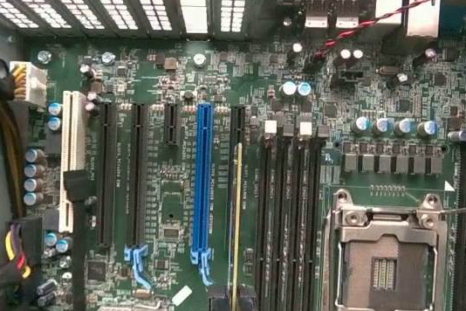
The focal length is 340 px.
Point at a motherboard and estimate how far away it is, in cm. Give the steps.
Position in the image: (163, 191)
Endpoints: (24, 198), (456, 203)
Size in the image = sqrt((456 - 24)**2 + (203 - 198)**2) = 432 px
True size ~ 27.1 cm
Depth = focal length * true size / size in the image = 340 * 27.1 / 432 = 21.3 cm
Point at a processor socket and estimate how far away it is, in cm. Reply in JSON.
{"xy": [380, 270], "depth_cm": 21.4}
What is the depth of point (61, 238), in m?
0.221
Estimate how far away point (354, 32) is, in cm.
20.4
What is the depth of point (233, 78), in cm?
21.7
